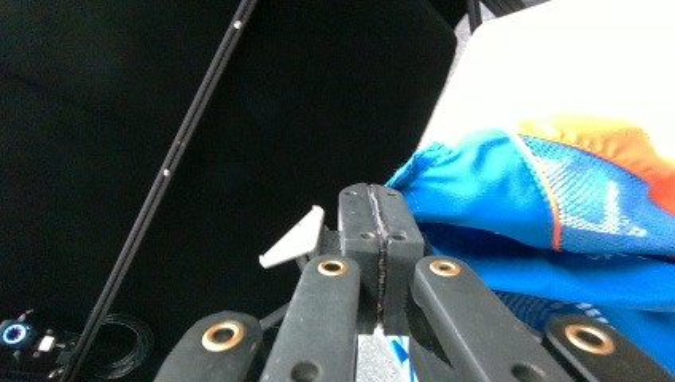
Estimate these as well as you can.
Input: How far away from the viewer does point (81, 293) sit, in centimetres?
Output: That's 112.3 cm.
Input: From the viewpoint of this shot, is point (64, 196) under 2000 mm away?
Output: Yes.
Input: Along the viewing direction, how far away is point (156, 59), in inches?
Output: Around 41.4 in.
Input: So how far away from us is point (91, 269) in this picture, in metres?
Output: Roughly 1.116 m from the viewpoint.
